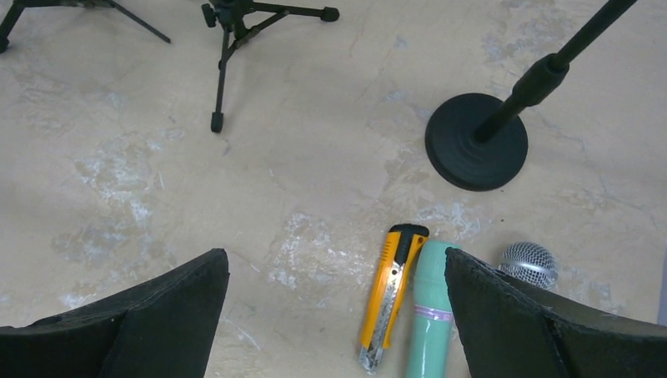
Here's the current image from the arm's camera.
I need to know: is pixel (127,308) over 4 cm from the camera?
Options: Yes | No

Yes

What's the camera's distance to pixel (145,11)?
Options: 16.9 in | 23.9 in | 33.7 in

16.9 in

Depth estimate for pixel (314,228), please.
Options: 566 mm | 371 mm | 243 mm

371 mm

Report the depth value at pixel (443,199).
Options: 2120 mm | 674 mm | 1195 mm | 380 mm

380 mm

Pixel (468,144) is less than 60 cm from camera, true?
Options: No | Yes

Yes

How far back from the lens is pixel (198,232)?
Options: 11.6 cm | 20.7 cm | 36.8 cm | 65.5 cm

36.8 cm

